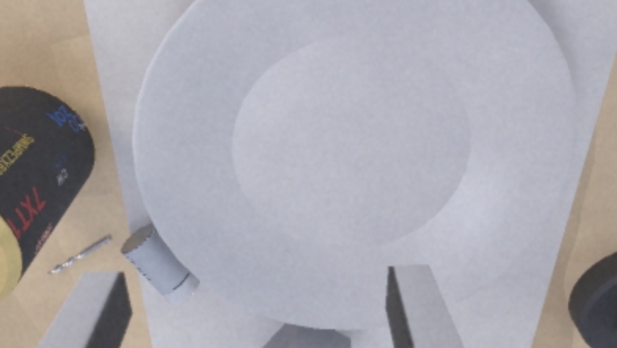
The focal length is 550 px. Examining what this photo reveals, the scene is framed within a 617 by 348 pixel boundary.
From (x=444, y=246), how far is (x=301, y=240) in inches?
3.69

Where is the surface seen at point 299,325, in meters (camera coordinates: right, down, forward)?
(-0.006, 0.103, 0.375)

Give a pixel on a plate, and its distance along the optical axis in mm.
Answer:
[353, 128], 325 mm

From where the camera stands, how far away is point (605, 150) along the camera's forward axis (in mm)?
339

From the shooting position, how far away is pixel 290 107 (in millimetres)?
318

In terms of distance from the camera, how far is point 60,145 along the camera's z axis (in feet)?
0.960

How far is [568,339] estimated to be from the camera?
0.420 m

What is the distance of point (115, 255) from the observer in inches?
14.85

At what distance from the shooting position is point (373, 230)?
36.1cm

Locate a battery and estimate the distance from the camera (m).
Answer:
(159, 265), 0.349 m

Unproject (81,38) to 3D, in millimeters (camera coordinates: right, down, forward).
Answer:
(-124, -74, 303)

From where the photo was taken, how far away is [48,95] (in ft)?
1.022

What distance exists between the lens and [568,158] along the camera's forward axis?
31.2cm
